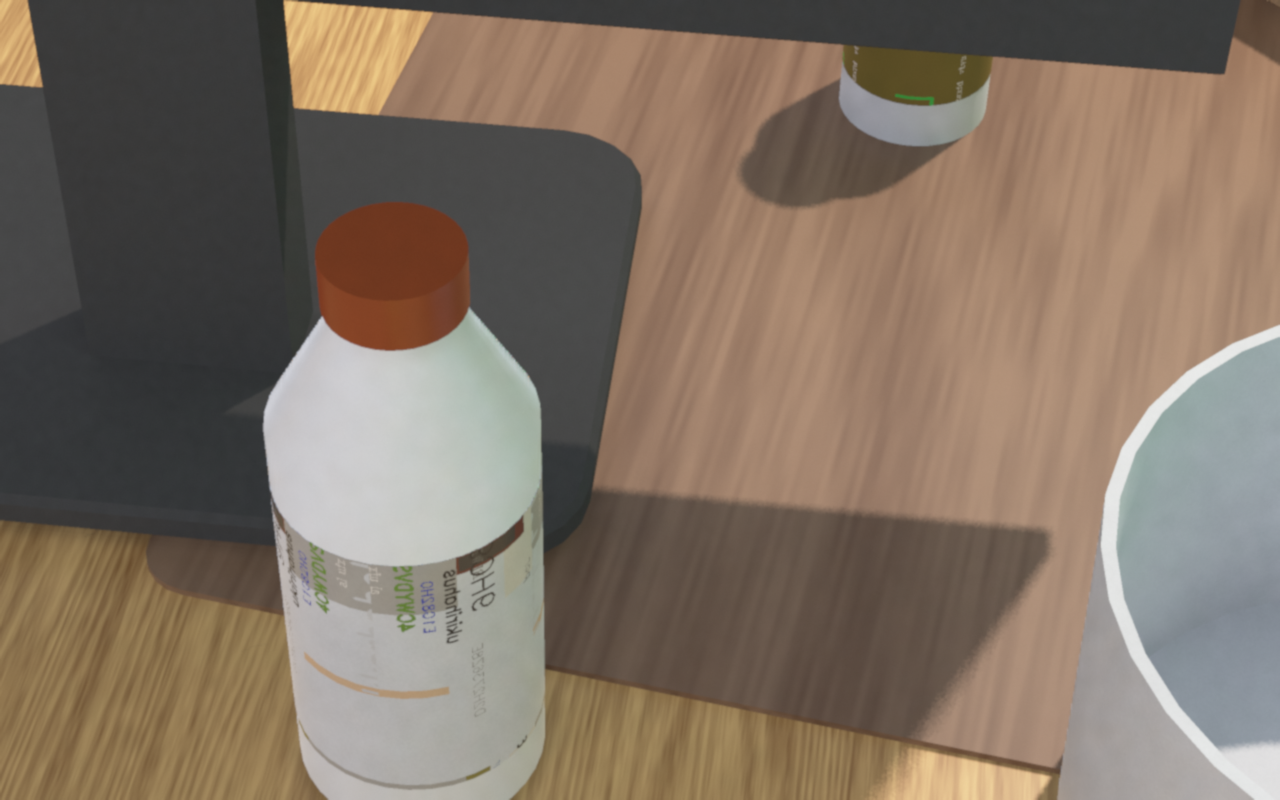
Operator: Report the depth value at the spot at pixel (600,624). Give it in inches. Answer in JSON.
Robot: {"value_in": 24.9}
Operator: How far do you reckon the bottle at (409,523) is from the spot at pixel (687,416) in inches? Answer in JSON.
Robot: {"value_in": 7.1}
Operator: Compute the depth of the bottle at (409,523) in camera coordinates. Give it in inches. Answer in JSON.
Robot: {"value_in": 20.4}
